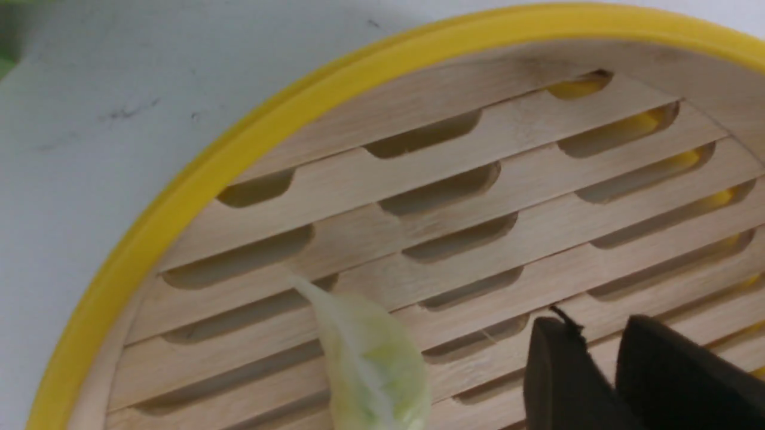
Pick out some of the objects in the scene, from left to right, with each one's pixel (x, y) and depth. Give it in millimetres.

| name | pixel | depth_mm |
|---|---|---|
| green object | [6, 64] | 143 |
| green object | [377, 375] | 117 |
| wooden steamer basket | [470, 177] | 139 |

